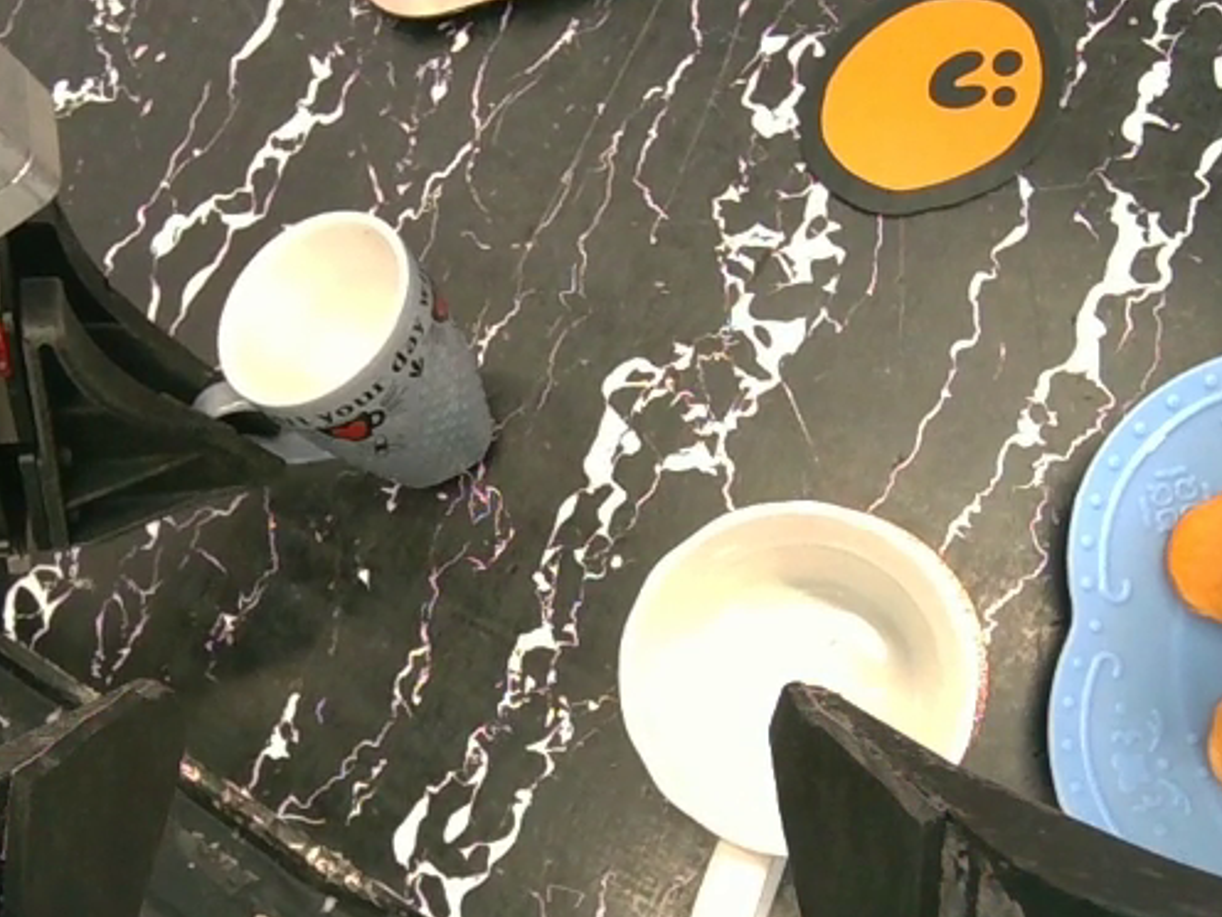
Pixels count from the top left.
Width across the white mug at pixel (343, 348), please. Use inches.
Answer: 3.4 in or so.
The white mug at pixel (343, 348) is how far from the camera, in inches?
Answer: Its depth is about 13.5 in.
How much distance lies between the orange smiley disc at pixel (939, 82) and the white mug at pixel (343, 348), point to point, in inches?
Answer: Roughly 8.9 in.
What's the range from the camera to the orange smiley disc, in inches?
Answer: The depth is 14.5 in.
